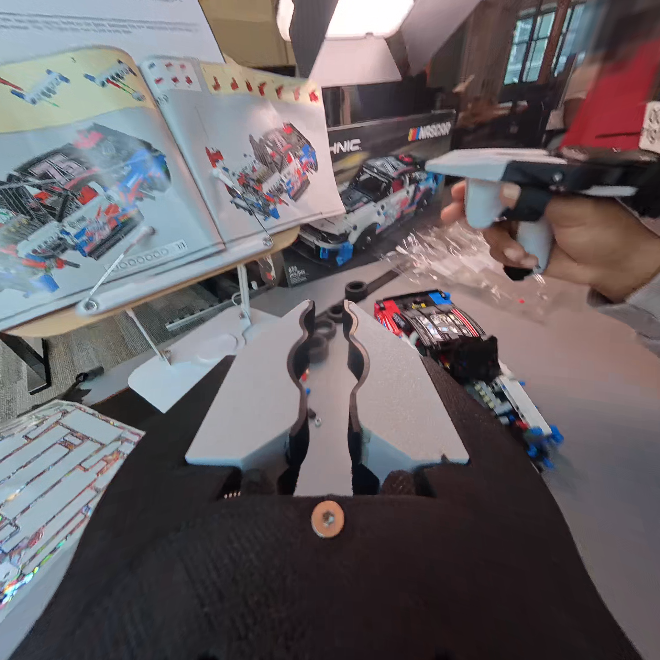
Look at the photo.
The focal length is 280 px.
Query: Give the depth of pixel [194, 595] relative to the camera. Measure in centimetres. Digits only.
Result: 4.1
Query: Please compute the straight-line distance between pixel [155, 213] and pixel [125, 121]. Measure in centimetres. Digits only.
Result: 8.0
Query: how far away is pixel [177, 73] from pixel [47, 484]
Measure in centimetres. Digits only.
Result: 44.3
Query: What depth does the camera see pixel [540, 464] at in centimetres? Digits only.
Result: 26.6
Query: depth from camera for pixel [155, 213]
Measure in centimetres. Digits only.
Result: 28.2
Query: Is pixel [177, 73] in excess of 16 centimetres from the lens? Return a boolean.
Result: true
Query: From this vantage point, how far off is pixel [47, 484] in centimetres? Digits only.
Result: 28.3
